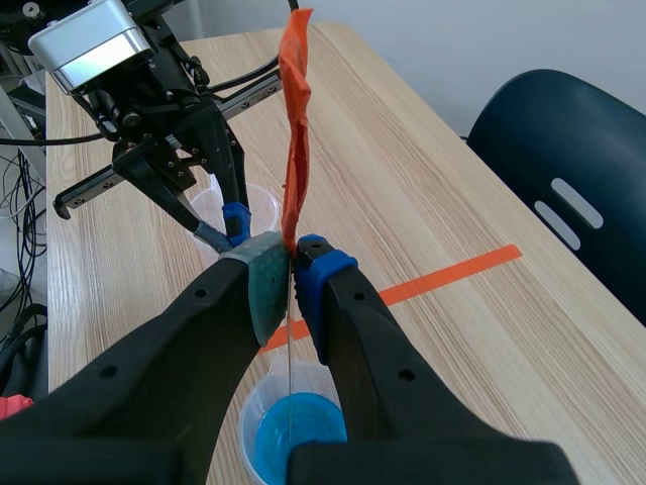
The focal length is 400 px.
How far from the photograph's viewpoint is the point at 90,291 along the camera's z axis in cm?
43.4

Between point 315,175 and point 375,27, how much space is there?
0.545 m

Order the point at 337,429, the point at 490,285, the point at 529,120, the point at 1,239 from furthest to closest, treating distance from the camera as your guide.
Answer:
the point at 1,239, the point at 529,120, the point at 490,285, the point at 337,429

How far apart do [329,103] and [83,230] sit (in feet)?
1.381

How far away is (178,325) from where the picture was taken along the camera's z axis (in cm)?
7.6

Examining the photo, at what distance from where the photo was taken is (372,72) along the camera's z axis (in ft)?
2.432

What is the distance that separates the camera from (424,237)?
0.501 m

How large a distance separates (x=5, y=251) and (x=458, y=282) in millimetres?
1460

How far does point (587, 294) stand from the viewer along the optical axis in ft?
1.505

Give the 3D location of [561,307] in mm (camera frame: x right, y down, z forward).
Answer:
(265, 77, 447)

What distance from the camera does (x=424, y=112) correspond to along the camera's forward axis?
2.192 ft

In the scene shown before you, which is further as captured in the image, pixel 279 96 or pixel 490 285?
pixel 279 96

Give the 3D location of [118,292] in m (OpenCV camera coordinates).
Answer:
(-0.234, 0.058, 0.435)

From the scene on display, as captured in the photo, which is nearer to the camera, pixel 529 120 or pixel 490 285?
pixel 490 285

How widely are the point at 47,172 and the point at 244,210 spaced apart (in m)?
0.445

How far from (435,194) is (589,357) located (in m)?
0.265

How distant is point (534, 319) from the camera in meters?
0.435

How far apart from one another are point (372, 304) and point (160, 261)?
42.8 cm

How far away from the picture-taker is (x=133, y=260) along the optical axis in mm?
462

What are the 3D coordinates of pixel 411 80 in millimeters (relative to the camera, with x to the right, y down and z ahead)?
(204, -400, 982)

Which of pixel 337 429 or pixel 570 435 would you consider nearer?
pixel 337 429

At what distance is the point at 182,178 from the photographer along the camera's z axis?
275mm

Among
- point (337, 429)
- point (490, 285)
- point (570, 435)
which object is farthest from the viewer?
point (490, 285)
